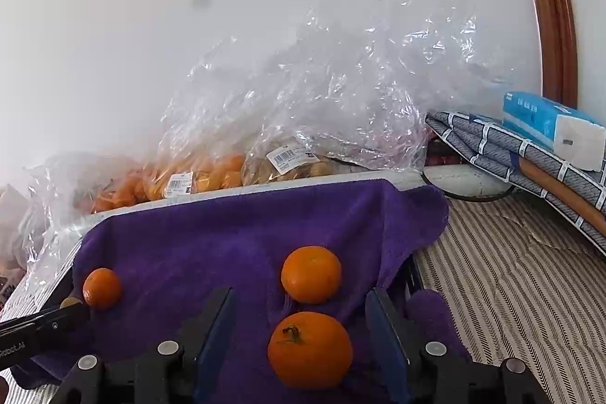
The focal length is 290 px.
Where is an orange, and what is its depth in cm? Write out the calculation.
Pixel: (313, 271)
Opposite edges: (281, 275), (340, 275)
Apparent size = 340 - 281 = 59 px
Physical size ≈ 3.9 cm
Depth = focal length * physical size / apparent size = 290 * 3.9 / 59 = 19.2 cm
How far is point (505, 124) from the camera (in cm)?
32.3
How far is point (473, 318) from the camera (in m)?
0.15
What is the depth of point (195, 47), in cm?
35.1
